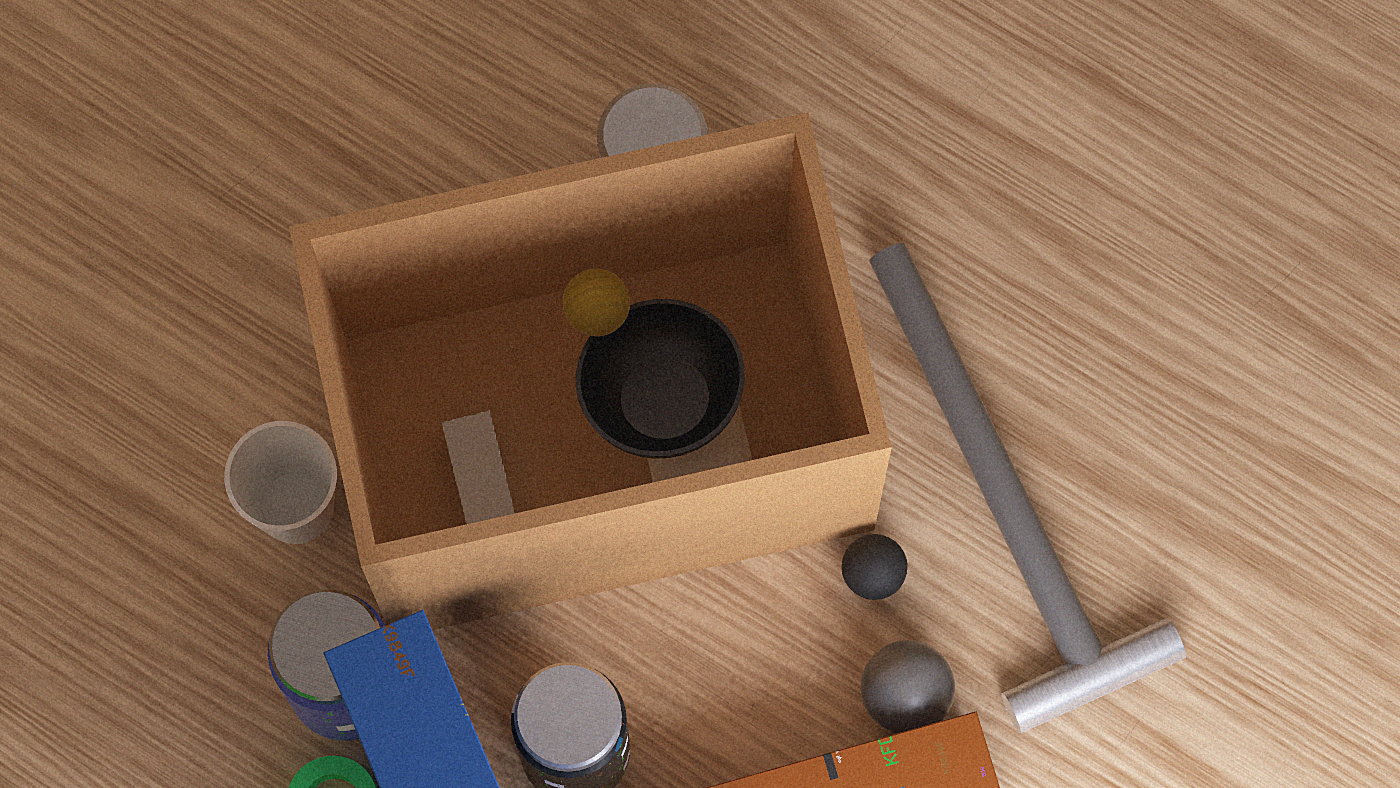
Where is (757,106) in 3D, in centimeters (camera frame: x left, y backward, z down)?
(-3.6, -237.8, -18.0)

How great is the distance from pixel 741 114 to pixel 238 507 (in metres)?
0.411

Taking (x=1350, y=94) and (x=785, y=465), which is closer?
(x=785, y=465)

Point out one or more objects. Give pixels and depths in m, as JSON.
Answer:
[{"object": "ball", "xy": [874, 566], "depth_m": 2.265}, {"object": "jar", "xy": [571, 728], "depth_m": 2.147}]

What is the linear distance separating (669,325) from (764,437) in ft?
0.355

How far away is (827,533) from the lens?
2.288m

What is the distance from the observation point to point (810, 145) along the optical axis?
2141mm

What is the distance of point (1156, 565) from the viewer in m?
2.306

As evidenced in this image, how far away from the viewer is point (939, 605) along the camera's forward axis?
2.300 metres

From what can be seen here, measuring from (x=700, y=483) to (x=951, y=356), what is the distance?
278 millimetres

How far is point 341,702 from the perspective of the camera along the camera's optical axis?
85.16 inches

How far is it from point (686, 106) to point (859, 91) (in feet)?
0.560

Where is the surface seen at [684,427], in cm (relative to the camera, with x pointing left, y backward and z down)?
(0.9, -225.1, 2.0)

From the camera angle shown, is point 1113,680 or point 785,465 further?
point 1113,680

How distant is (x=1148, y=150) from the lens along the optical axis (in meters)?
2.370

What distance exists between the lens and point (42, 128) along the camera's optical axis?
2.375 m

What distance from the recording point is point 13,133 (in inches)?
93.46
